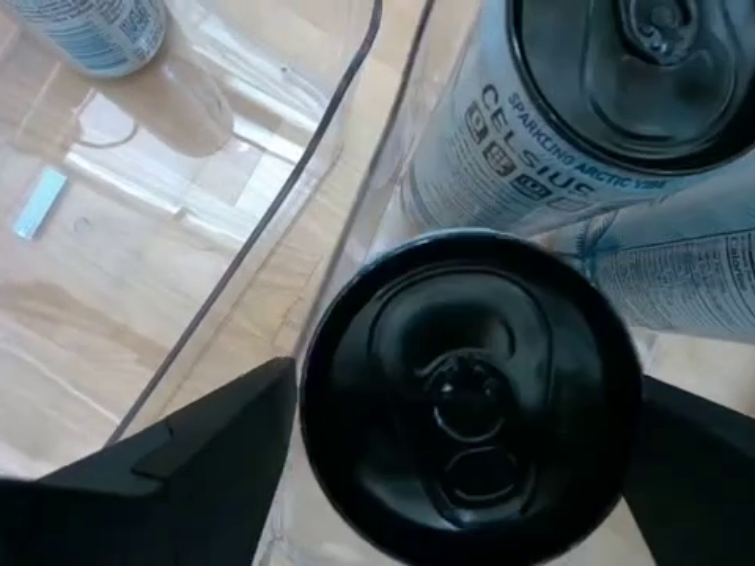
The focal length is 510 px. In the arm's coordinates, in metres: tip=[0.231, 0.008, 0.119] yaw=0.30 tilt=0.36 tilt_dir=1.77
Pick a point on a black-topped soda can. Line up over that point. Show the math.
Black-topped soda can: at (472, 392)
Going straight down, the gripper lands at: (447, 372)
Gap right in the picture ≈ 0.001 m
Gap up in the picture ≈ 0.001 m
Picture right, in the arm's axes = (cos(yaw), sin(yaw)) = (cos(0.30), sin(0.30)) = (0.955, 0.296)
Picture up, in the arm's axes = (-sin(yaw), cos(yaw)) = (-0.296, 0.955)
Move = gap right × picture right + gap up × picture up = 0.001 × (0.955, 0.296) + 0.001 × (-0.296, 0.955) = (0.001, 0.001) m
New position = tip + move = (0.231, 0.008) + (0.001, 0.001) = (0.232, 0.009) m
Distance to move = √(0.001² + 0.001²) = 0.001 m
Lined up already (within 0.02 m)? 0.001 < 0.02, so yes
